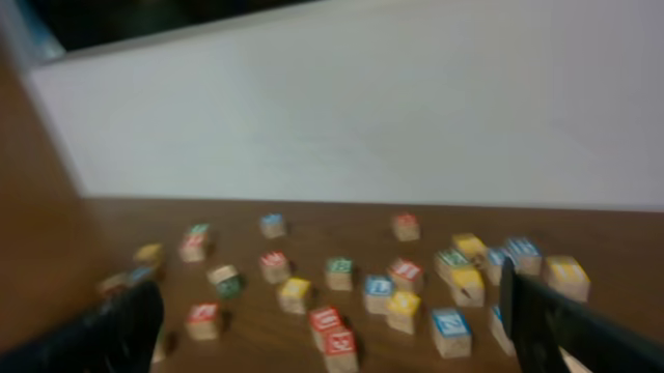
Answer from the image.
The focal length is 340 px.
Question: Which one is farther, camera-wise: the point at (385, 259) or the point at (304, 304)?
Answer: point at (385, 259)

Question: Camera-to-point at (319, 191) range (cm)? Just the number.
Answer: 70.6

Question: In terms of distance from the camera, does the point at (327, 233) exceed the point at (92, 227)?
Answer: no

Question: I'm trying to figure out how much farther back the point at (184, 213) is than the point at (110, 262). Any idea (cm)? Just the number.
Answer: 13.8

